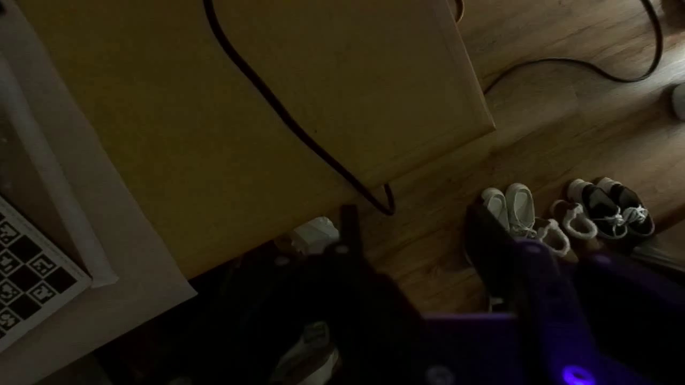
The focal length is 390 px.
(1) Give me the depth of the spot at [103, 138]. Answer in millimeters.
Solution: about 377 millimeters
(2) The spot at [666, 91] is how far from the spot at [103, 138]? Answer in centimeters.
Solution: about 157.4 centimeters
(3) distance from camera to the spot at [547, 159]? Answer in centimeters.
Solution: about 121.0 centimeters
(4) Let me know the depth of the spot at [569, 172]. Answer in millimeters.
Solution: about 1224 millimeters
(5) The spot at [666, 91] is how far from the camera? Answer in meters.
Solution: about 1.268 meters
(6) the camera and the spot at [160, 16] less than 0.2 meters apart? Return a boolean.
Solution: false
